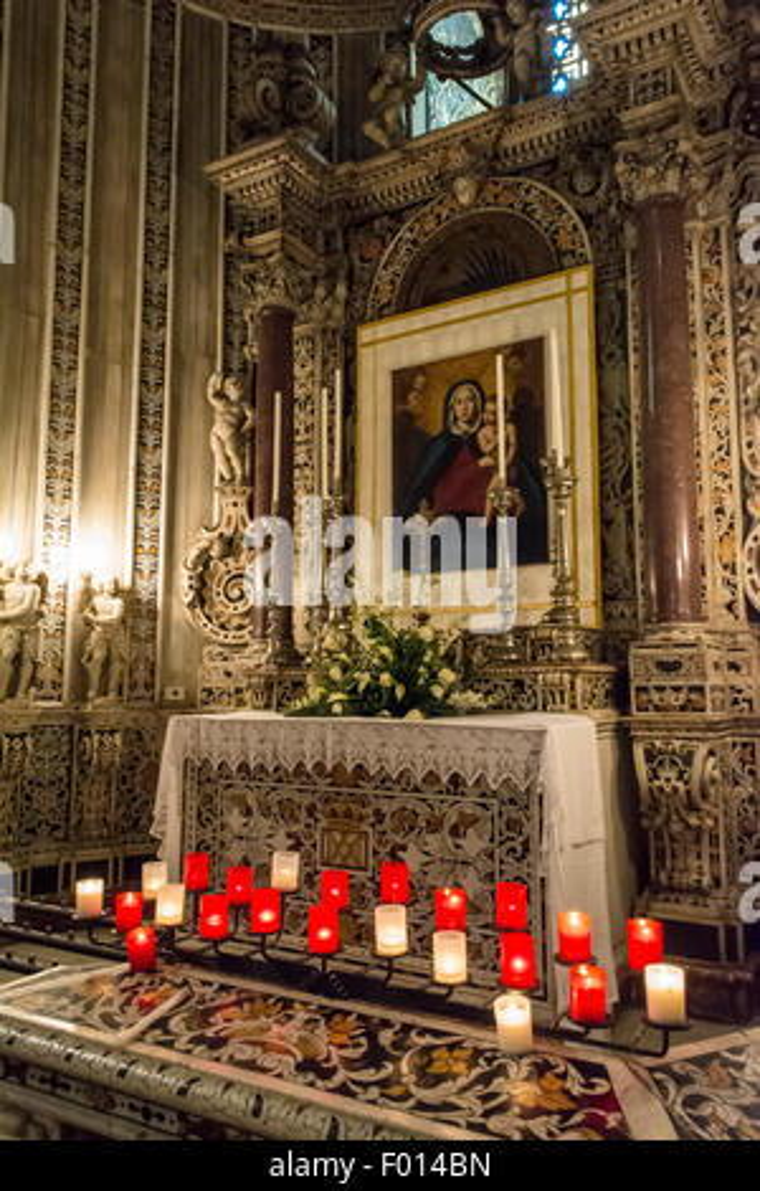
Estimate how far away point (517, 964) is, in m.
2.84
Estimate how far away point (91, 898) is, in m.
3.79
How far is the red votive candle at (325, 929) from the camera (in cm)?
326.0
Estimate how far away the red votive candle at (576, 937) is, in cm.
287.5
